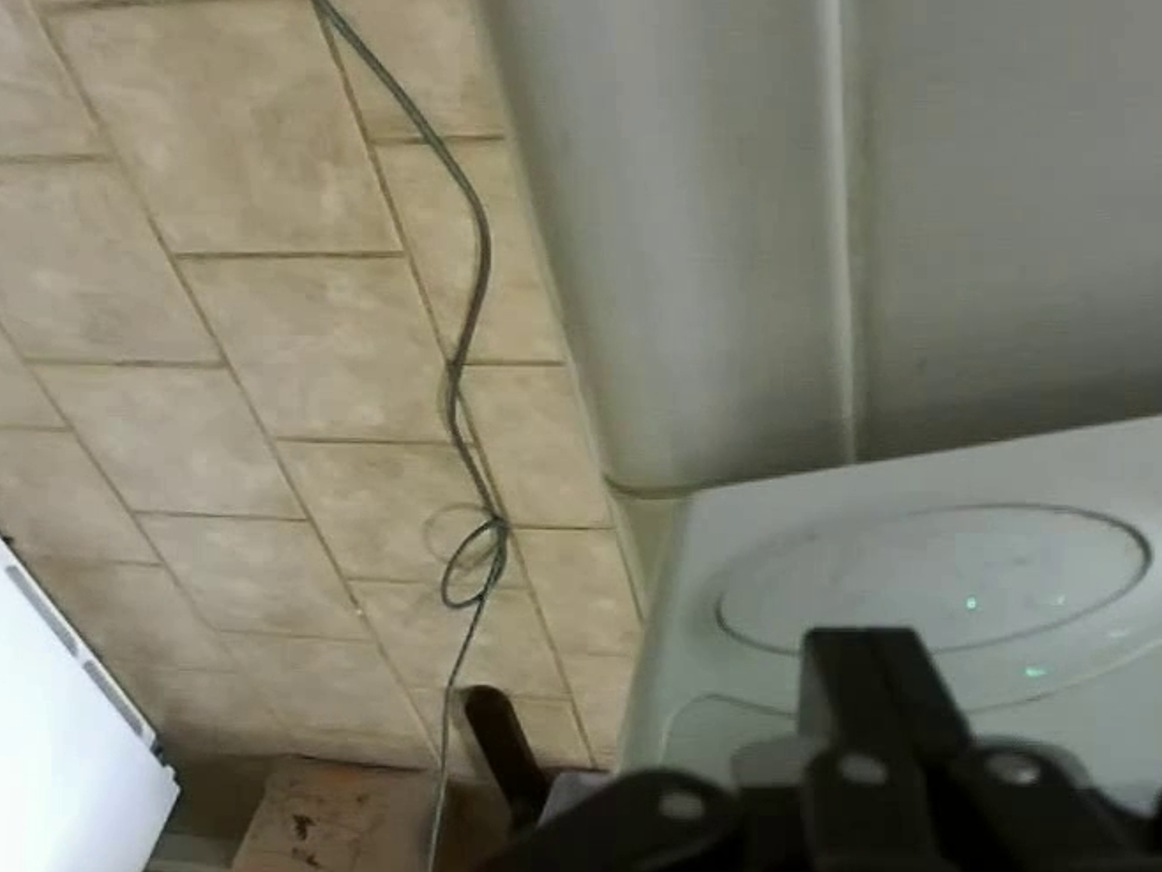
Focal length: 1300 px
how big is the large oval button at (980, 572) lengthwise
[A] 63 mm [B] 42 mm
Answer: A
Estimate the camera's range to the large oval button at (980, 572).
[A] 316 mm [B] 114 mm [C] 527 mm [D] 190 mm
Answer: D
